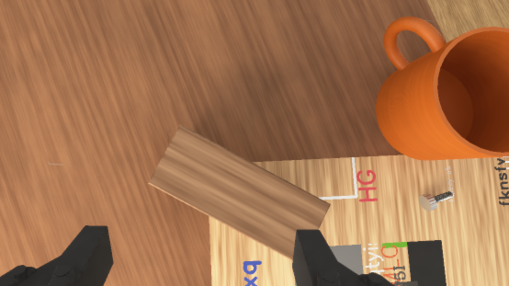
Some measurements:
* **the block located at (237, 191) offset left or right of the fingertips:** right: 0.7 inches
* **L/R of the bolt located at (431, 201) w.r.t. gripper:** right
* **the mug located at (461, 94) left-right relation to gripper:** right
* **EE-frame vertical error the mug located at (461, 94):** up: 0.8 inches
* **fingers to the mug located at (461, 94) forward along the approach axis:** 7.2 inches
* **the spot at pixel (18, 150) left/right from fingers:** left: 6.9 inches
